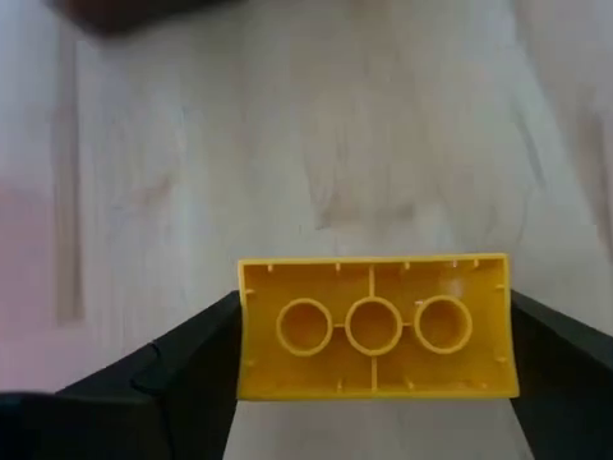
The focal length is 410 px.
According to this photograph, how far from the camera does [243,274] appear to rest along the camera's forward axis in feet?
0.32

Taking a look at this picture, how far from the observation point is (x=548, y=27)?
150 millimetres

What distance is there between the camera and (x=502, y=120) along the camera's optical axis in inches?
5.63

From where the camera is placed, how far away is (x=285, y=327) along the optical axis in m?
0.09

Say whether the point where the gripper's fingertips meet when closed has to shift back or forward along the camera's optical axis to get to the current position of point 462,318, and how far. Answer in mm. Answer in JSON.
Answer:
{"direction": "back", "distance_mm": 22}

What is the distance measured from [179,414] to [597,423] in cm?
6.8

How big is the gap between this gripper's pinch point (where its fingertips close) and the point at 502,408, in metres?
0.05

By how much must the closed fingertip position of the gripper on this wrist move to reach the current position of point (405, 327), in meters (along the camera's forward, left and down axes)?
(-0.017, -0.005, 0.002)

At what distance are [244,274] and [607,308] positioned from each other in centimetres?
11.0

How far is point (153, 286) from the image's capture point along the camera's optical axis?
149 mm

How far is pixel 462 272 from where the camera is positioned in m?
0.09

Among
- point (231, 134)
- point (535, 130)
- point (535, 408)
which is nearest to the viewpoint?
point (535, 408)

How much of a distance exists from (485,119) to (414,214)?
0.145 ft

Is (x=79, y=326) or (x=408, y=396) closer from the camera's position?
(x=408, y=396)

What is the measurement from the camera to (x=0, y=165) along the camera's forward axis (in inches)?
6.92

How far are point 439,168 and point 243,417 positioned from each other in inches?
4.14

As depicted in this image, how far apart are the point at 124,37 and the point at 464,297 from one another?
177mm

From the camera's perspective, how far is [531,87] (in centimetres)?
14.5

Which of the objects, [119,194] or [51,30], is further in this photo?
[51,30]

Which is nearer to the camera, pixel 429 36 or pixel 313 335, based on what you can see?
pixel 313 335

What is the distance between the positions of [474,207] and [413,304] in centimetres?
6.0

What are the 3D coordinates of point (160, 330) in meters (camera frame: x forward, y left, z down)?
(0.144, 0.049, 0.034)

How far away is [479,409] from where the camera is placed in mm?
119

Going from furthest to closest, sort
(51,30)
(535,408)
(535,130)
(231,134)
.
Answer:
(51,30) → (231,134) → (535,130) → (535,408)

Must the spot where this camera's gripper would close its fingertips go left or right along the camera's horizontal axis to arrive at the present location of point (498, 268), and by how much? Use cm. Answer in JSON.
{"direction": "right", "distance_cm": 2.6}

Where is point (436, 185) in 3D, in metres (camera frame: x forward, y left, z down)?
(0.141, -0.045, -0.015)

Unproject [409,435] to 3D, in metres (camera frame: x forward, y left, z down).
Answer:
(0.120, -0.031, 0.061)
